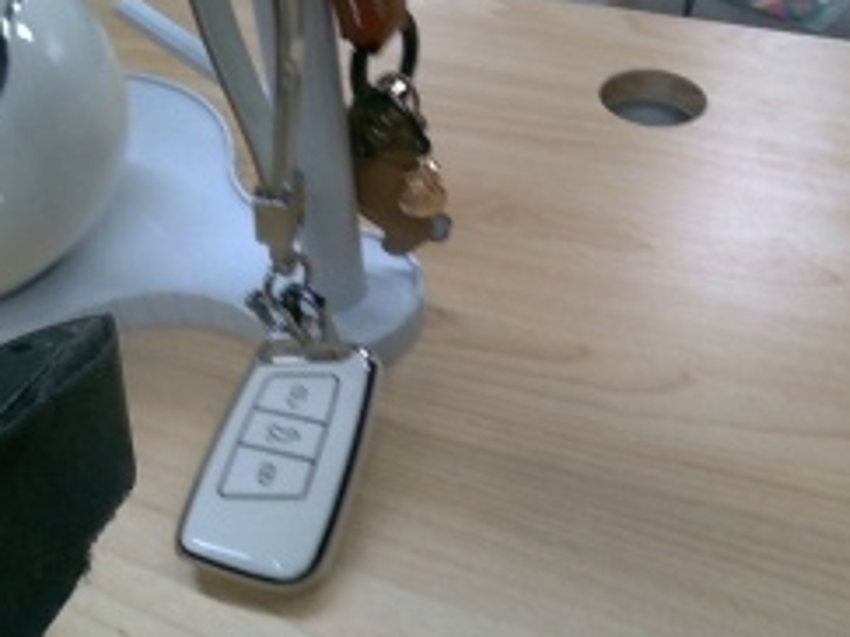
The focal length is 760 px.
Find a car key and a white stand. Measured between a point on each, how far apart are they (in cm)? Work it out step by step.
Car key: at (264, 516), depth: about 19.2 cm
White stand: at (166, 271), depth: about 26.4 cm
Gap in the image plane: about 8.2 cm
Depth gap = 26.4 - 19.2 = 7.2 cm
Distance = sqrt(gap in the image plane^2 + depth gap^2) = sqrt(8.2^2 + 7.2^2) = 10.9 cm
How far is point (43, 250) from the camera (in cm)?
23.2
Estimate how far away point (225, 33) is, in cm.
17.9
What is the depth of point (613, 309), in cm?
26.5
